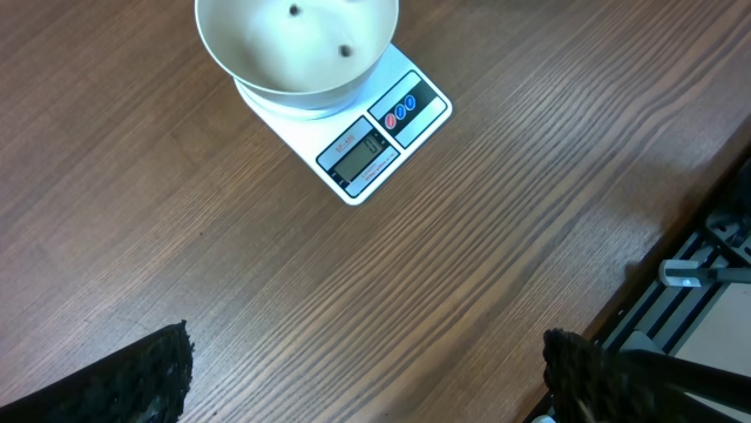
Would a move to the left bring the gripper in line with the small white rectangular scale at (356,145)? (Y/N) Y
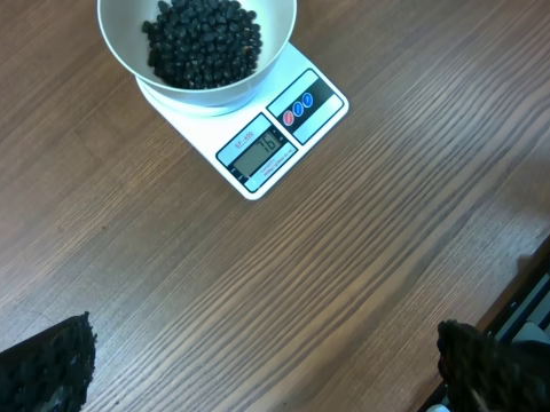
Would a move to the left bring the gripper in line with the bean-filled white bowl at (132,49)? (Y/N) Y
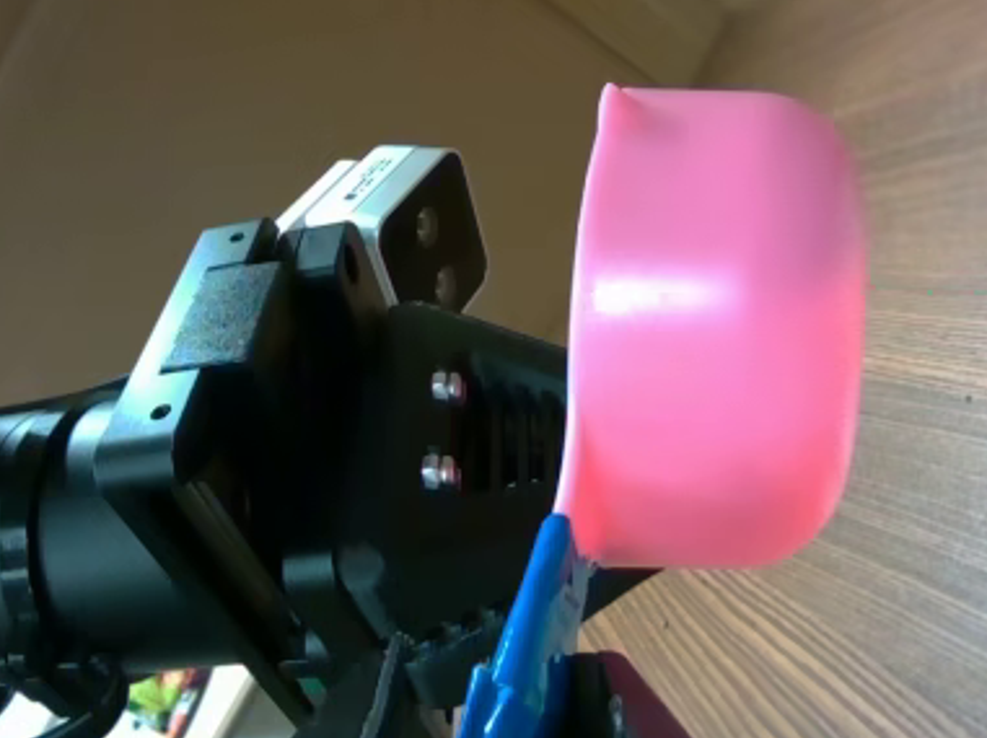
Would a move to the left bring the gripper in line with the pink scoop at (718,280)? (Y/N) N
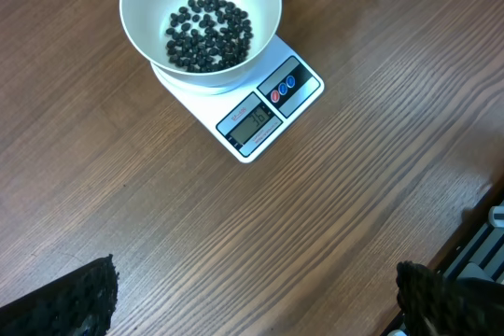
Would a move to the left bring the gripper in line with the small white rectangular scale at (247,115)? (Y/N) Y
